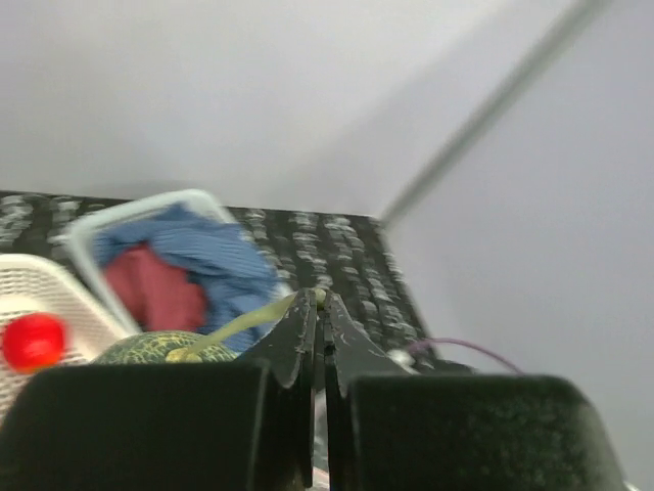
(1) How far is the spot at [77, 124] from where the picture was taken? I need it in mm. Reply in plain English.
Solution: The distance from the camera to the spot at [77, 124] is 629 millimeters.
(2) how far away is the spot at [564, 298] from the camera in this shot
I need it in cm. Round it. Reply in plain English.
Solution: The distance between the lens and the spot at [564, 298] is 79 centimeters.
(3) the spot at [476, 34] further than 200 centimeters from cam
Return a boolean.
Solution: False
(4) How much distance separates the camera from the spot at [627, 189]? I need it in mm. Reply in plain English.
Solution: The camera is separated from the spot at [627, 189] by 699 millimeters.
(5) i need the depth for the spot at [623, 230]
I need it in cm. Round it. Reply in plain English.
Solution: The distance from the camera to the spot at [623, 230] is 70 centimeters.
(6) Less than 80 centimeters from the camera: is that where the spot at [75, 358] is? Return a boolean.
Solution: True
